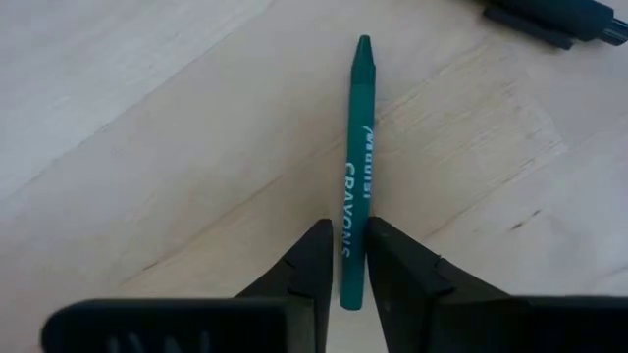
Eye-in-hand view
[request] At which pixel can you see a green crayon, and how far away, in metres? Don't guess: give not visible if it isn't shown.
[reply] <353, 167>, 0.094 meters
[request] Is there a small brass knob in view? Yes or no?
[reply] No
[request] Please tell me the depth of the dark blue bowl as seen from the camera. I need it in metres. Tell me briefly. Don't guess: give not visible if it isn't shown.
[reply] not visible
